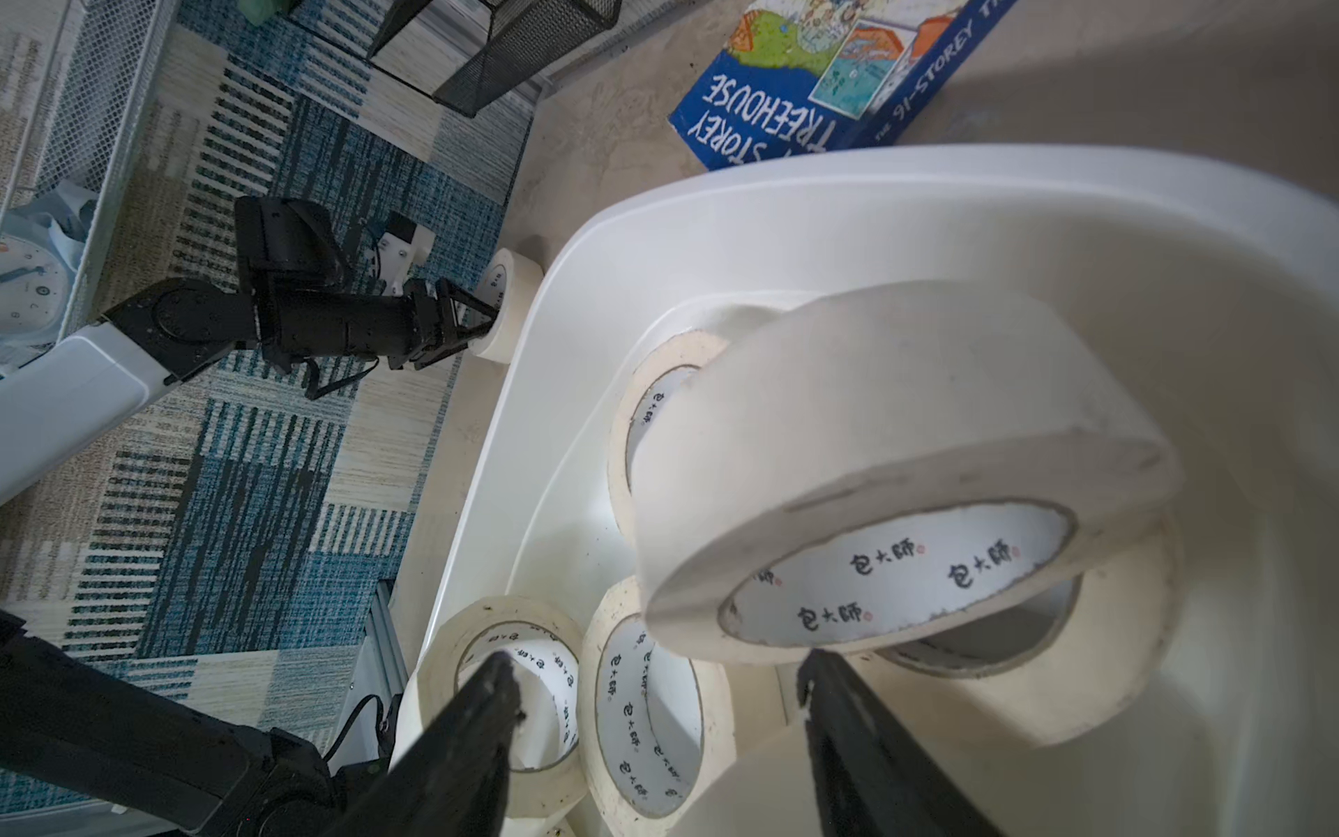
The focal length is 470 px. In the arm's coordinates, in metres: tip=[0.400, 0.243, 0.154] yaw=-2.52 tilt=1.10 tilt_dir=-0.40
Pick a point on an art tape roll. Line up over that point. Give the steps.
Art tape roll: at (909, 457)
Spot straight below the gripper: (872, 662)
Error right in the picture ≈ 0.054 m
Error up in the picture ≈ 0.032 m
Picture right, in the arm's axes = (cos(yaw), sin(yaw)) = (cos(-2.52), sin(-2.52)) = (-0.813, -0.582)
Picture up, in the arm's axes = (-sin(yaw), cos(yaw)) = (0.582, -0.813)
Move = error right × picture right + error up × picture up = 0.054 × (-0.813, -0.582) + 0.032 × (0.582, -0.813) = (-0.025, -0.057) m
Goal = tip + move = (0.400, 0.243) + (-0.025, -0.057) = (0.375, 0.186) m
Length of the move = √((-0.025)² + (-0.057)²) = 0.062 m
Already lined up (within 0.02 m)? 0.062 ≥ 0.02, so no
